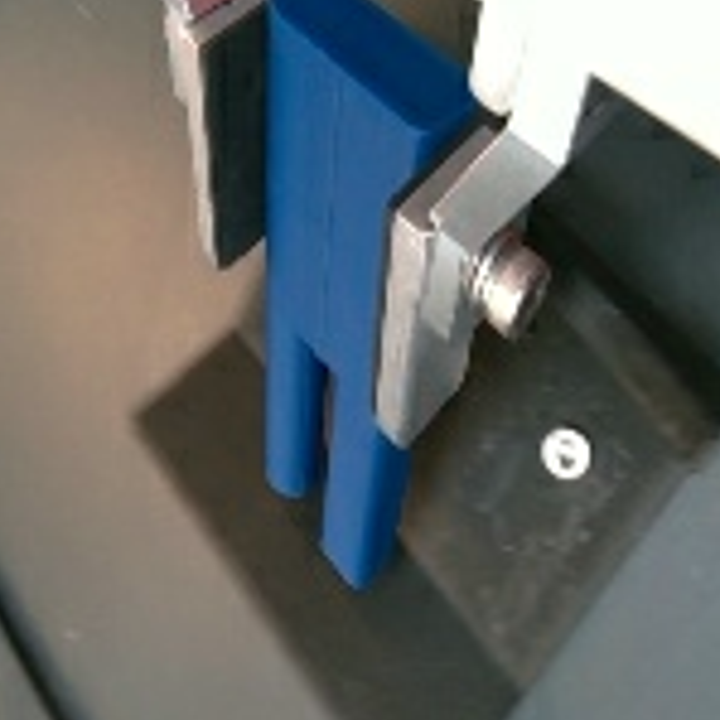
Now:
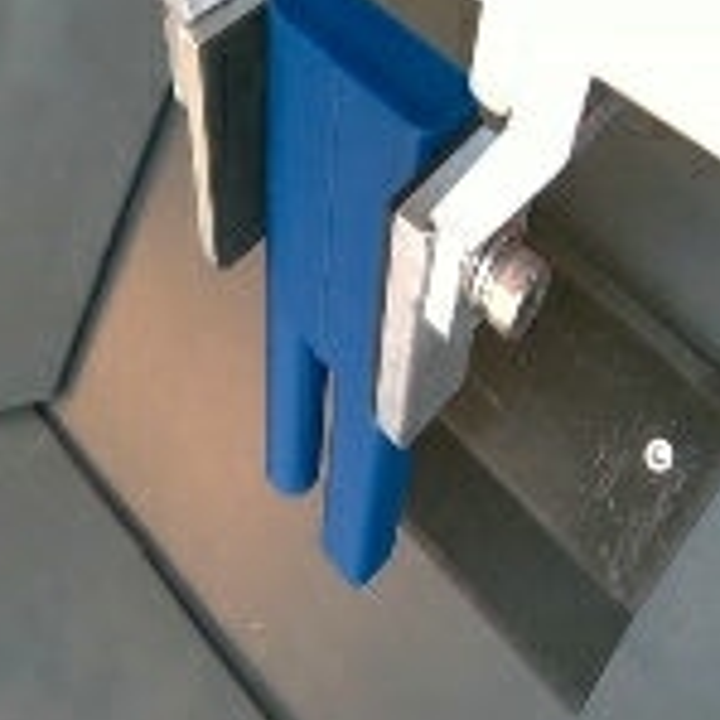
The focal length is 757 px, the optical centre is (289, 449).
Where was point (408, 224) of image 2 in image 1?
moved
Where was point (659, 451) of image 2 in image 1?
[566, 448]
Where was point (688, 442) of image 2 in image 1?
[614, 436]
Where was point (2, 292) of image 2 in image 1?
out of view
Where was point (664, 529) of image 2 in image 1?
[573, 568]
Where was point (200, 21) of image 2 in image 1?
moved
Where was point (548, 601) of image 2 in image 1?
[396, 660]
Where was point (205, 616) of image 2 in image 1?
[20, 616]
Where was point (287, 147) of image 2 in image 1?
moved
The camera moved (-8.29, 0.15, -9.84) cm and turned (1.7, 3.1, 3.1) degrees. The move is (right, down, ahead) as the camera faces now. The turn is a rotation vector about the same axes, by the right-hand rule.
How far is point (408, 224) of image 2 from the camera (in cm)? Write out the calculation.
Same point in image 1: it moved, so can't triangulate
Depth by eye ≈ 10.3 cm
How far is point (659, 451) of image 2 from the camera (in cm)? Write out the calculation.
Same point in image 1: (566, 448)
Lens distortion: small
Corrected for the turn = (566, 448) rotated by (-1.7, -3.1, -3.1) degrees = (521, 457)
Parallax in x = 521 - 659 = -138 px
Pixels from centre = 521 - 289 = 232 px
Depth = (focal length × move right - pixels from centre × move ahead) / parallax = (757 × (-8.29) - 232 × (-9.84)) / (-138) = (-6275.53 - (-2282.88)) / (-138) = -3992.65 / (-138) = 28.9 cm
